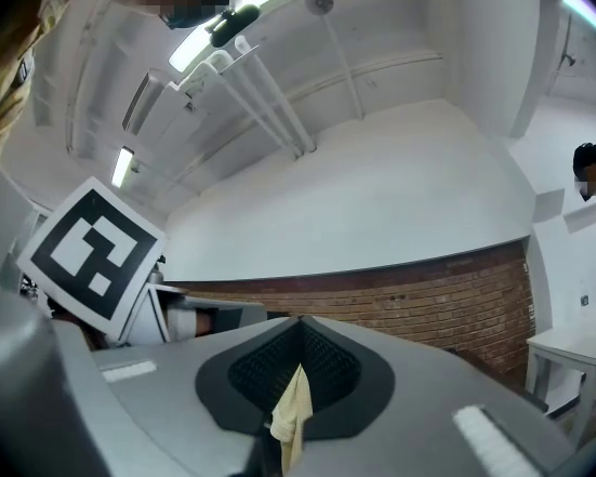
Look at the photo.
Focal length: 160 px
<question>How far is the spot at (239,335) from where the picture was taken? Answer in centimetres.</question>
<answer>8.1 centimetres</answer>
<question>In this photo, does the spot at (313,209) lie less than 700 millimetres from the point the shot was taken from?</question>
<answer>No</answer>
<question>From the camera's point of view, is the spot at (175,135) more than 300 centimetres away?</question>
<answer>No</answer>
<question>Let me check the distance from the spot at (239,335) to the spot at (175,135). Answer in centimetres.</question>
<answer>219.1 centimetres</answer>
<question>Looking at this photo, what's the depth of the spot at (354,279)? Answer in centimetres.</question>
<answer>122.7 centimetres</answer>
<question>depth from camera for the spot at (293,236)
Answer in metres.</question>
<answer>1.489 metres</answer>
